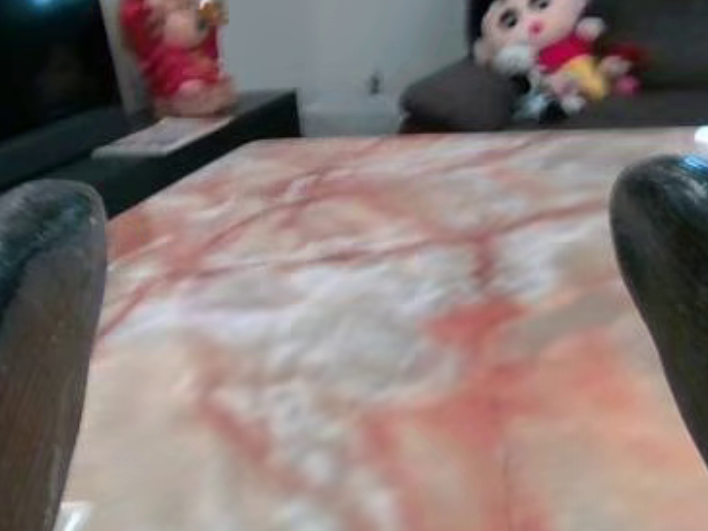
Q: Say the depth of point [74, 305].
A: 3.2 in
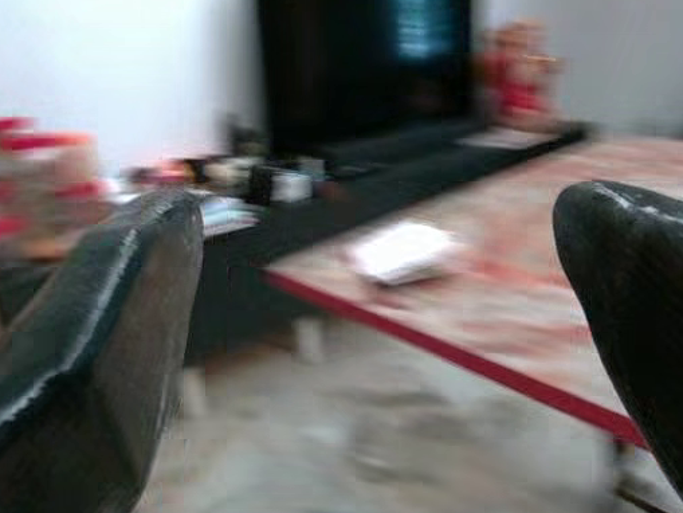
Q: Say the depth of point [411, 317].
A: 17.8 in
